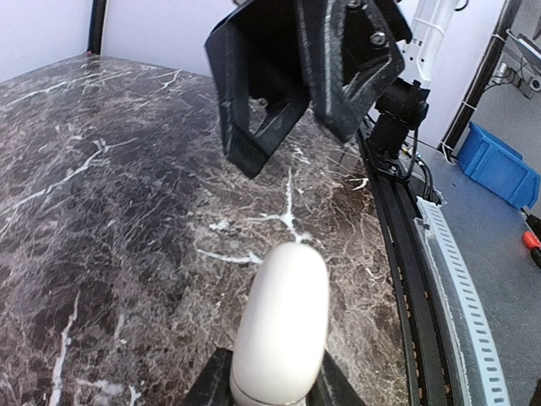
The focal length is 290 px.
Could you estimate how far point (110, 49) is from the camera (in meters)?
0.667

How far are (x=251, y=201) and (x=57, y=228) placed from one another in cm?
18.3

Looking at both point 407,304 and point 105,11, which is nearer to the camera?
point 407,304

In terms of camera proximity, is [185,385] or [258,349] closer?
[258,349]

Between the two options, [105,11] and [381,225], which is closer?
[381,225]

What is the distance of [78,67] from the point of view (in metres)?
0.498

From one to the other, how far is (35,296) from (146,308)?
8.1 centimetres

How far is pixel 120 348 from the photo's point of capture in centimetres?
14.4

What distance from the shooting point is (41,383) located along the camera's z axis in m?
0.108

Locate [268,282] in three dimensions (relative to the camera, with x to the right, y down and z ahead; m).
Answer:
(0.001, 0.021, 0.076)

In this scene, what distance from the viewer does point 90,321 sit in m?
0.149

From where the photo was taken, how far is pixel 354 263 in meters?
0.259

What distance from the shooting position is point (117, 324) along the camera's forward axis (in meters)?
0.155

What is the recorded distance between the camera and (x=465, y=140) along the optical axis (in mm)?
651

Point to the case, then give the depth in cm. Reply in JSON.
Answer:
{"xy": [283, 321], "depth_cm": 6.5}

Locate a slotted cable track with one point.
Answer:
(461, 279)

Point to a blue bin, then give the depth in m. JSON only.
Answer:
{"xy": [499, 165], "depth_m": 0.537}

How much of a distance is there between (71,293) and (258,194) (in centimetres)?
20.2

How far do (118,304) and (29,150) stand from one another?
23.3cm

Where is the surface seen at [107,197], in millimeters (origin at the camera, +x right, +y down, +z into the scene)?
(-141, -6, 238)
